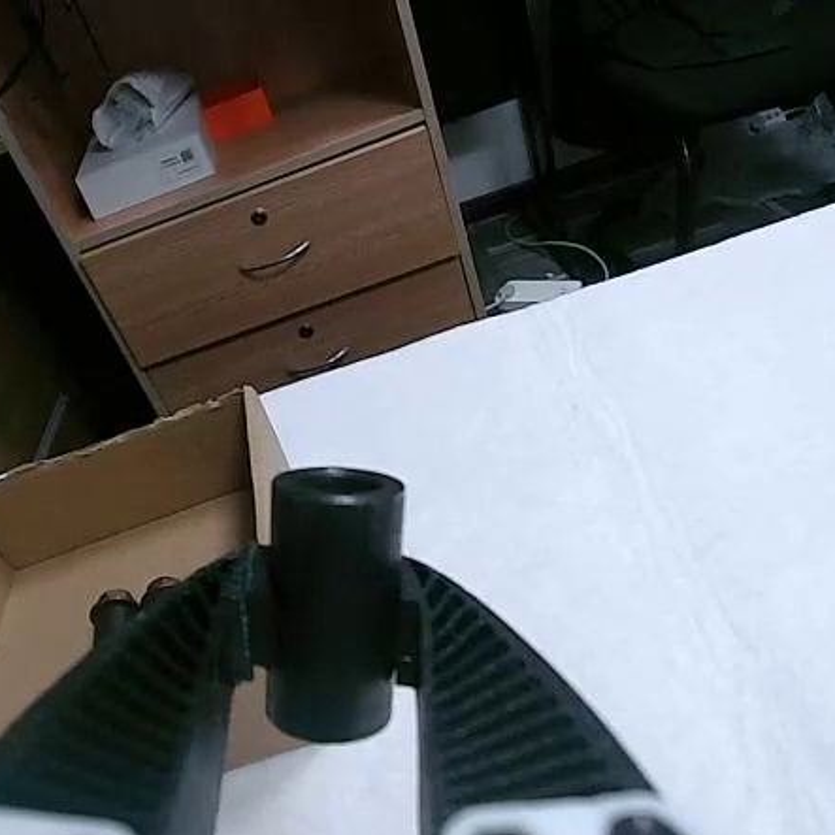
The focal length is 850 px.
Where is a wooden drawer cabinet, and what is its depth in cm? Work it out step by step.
Location: (268, 247)
Opposite edges: (114, 315), (439, 190)
Size in the image = √((439 − 114)² + (315 − 190)²) = 348 px
Real size ≈ 39.5 cm
Distance from the camera = focal length × real size / size in the image = 850 × 39.5 / 348 = 96.5 cm
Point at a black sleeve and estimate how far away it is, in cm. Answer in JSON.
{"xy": [336, 568], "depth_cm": 12.9}
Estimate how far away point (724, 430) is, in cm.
31.1
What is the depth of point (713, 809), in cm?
21.9
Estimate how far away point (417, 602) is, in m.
0.126
